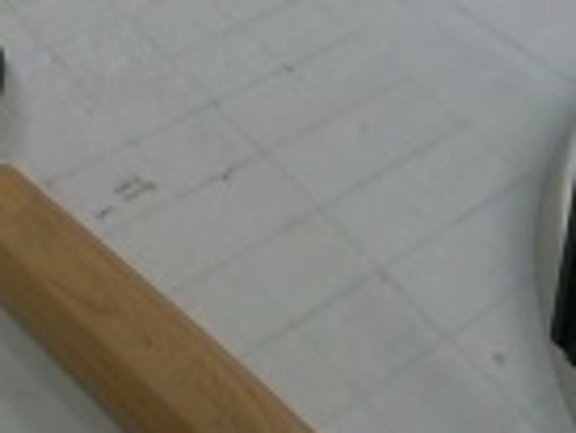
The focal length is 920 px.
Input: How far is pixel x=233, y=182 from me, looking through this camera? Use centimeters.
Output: 20.9 cm.
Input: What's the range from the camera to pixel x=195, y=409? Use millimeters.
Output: 155 mm.
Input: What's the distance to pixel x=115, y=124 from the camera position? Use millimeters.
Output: 215 mm.
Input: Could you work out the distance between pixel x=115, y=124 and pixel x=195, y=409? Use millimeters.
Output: 85 mm.
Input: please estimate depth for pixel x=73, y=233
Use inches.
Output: 6.7 in.
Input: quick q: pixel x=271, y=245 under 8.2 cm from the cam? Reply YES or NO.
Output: NO.
